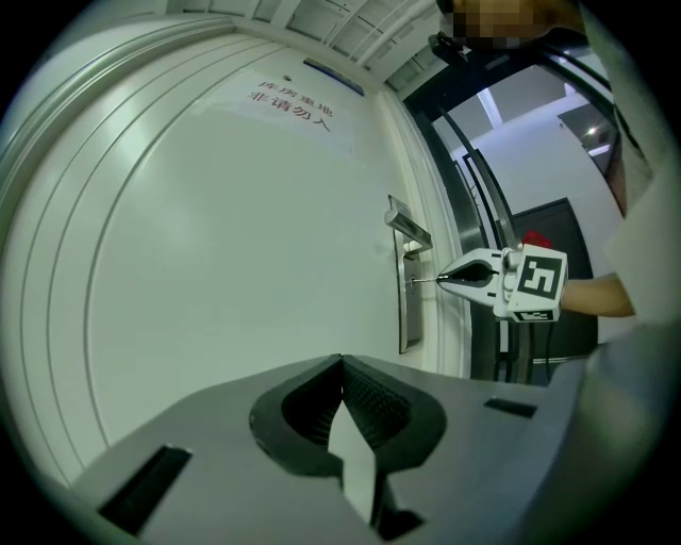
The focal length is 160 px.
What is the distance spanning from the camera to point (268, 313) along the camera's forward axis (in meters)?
0.165

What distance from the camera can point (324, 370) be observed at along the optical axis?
8.3 cm

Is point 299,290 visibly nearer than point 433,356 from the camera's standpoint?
Yes

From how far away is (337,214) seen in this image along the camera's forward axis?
0.813 feet

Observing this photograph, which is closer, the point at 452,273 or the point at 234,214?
the point at 234,214

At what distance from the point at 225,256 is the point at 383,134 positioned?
1.983 ft

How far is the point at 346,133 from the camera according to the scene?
319 millimetres

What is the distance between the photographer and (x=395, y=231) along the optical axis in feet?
1.055

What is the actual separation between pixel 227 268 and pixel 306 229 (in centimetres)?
11.2

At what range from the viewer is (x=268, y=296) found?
169 mm

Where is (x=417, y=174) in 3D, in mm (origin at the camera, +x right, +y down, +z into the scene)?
(227, -299, 410)

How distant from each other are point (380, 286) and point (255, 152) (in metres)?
0.290

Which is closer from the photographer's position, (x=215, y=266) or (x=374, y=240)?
(x=215, y=266)

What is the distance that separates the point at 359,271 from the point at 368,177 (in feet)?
0.737

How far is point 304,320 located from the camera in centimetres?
18.5

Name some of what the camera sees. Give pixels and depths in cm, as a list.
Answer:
- thin silver key (426, 280): 32.5 cm

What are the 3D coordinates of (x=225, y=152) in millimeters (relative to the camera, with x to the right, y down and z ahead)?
(-163, -169, 163)

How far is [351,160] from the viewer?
0.303m
